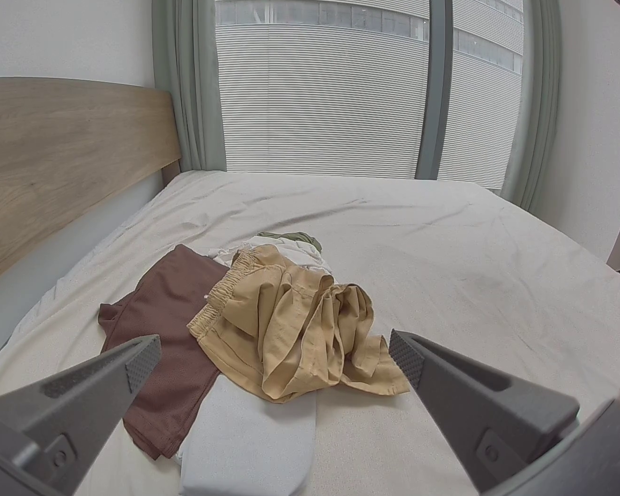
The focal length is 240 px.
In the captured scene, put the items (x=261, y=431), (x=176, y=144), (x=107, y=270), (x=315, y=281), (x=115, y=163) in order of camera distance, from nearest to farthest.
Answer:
1. (x=261, y=431)
2. (x=315, y=281)
3. (x=107, y=270)
4. (x=115, y=163)
5. (x=176, y=144)

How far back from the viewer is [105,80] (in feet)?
1.876

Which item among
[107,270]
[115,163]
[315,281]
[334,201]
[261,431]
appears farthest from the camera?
[334,201]

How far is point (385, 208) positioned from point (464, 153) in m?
1.095

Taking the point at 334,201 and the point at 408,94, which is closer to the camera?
the point at 334,201

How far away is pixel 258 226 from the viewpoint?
2.467 ft

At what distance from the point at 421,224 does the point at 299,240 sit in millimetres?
499

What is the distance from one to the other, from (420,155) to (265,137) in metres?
1.068

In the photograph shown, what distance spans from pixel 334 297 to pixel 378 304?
164 mm

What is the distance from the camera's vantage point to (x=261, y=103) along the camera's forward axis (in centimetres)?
126.5

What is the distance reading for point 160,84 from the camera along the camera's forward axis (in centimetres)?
97.8

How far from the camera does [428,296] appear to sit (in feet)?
1.783

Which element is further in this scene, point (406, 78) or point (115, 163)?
point (406, 78)

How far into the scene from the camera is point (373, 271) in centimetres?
61.2

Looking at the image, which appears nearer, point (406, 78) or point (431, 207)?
point (431, 207)

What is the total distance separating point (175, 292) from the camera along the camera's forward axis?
38.5cm

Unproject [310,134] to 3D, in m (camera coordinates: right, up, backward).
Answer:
(0.016, 0.689, -1.407)

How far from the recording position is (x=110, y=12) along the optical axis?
0.463 m

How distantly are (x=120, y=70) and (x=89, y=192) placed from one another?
0.590 metres

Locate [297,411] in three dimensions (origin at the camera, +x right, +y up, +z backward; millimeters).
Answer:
(-11, -219, -301)

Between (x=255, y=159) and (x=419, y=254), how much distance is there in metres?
1.117

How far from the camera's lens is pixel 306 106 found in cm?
132.2

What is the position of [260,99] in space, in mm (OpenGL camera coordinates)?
(-272, 868, -1251)
